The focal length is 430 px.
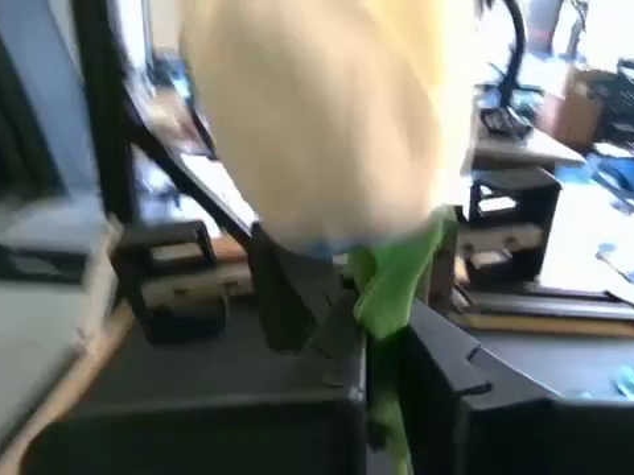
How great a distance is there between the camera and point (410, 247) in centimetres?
8.2

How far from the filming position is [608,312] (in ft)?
1.872

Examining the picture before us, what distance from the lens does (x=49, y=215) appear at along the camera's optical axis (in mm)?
2641

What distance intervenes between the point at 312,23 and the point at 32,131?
2.972 meters

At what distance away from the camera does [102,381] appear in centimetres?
44.2

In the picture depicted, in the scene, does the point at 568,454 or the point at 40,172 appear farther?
the point at 40,172

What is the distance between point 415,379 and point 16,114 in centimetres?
293.2

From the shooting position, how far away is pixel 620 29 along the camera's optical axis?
2897 mm

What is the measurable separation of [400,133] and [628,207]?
134.42 inches

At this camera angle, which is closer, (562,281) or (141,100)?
(141,100)

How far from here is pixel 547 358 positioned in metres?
0.506

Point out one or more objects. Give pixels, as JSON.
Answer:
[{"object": "blossom", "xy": [316, 119]}]

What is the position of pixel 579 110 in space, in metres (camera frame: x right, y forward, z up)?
(1.269, 1.970, 0.618)

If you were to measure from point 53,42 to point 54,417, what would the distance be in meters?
2.873

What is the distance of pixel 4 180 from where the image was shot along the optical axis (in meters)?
2.601

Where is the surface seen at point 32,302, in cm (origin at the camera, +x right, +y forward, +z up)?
(-34.4, 54.8, -8.0)

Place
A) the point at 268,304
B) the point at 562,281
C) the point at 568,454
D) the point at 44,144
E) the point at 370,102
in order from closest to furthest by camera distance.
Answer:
the point at 568,454 < the point at 370,102 < the point at 268,304 < the point at 562,281 < the point at 44,144

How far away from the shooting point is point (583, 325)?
0.568 meters
